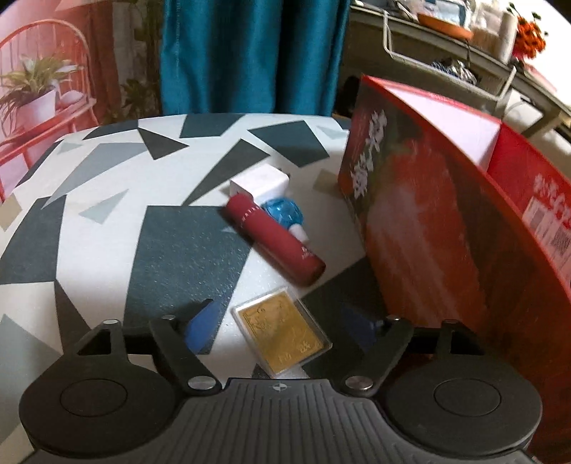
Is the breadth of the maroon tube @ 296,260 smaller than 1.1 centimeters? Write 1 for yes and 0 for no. 0
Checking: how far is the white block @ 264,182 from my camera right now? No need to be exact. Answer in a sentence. It's roughly 24 centimeters from the lens.
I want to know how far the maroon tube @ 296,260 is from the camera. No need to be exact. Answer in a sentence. I'd estimate 19 centimeters.
